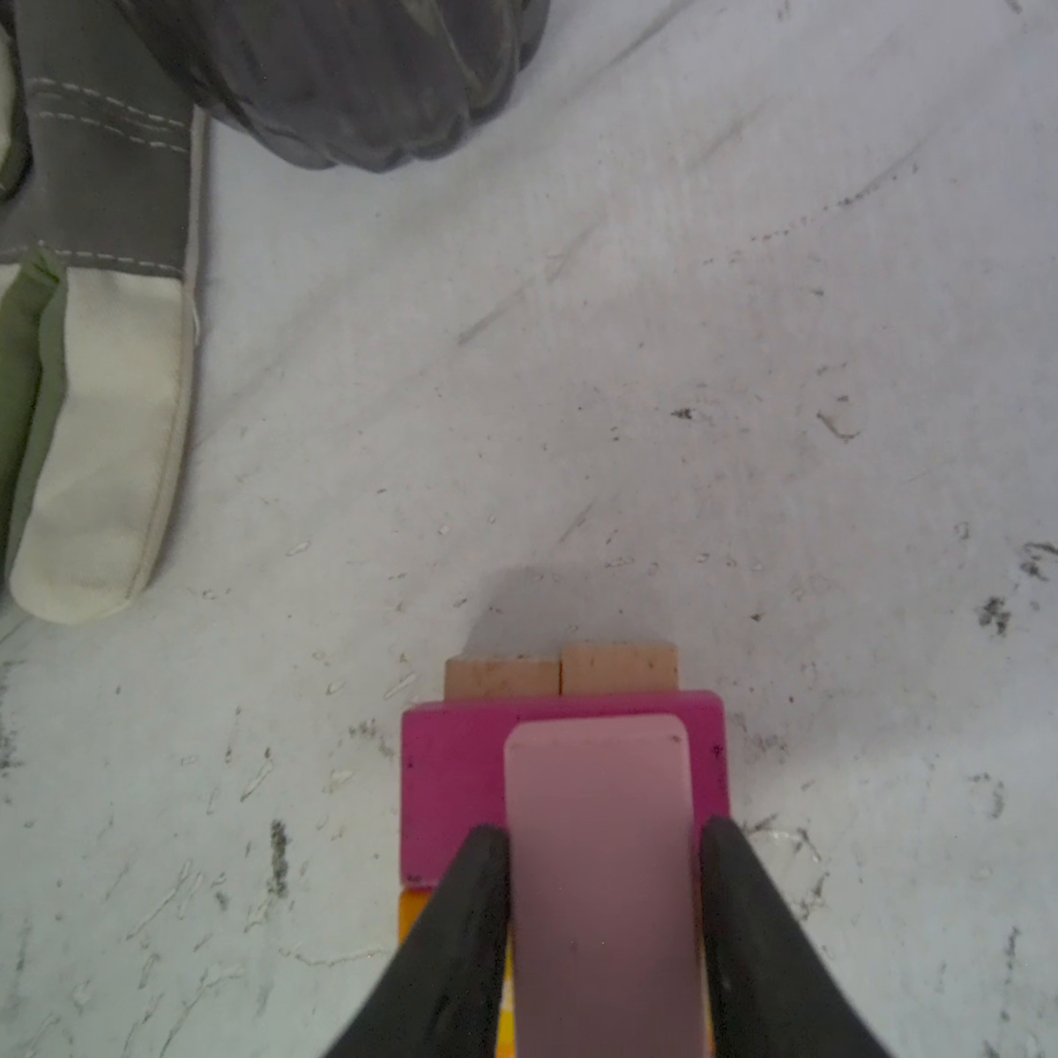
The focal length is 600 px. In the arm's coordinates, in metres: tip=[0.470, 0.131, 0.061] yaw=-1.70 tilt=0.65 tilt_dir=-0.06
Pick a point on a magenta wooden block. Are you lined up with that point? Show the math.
Magenta wooden block: pixel (451, 778)
Where the gripper would land if lowered vertically: (590, 848)
Offset right in the picture ≈ -0.026 m
Offset up in the picture ≈ 0.008 m
Picture right, in the arm's axes = (cos(yaw), sin(yaw)) = (cos(-1.70), sin(-1.70)) = (-0.129, -0.992)
Picture up, in the arm's axes = (-sin(yaw), cos(yaw)) = (0.992, -0.129)
Move = offset right × picture right + offset up × picture up = -0.026 × (-0.129, -0.992) + 0.008 × (0.992, -0.129) = (0.011, 0.025) m
Target = tip + move = (0.470, 0.131) + (0.011, 0.025) = (0.481, 0.156) m
Distance to move = √(0.011² + 0.025²) = 0.027 m
Lined up (within 0.02 m)? 0.027 ≥ 0.02, so no
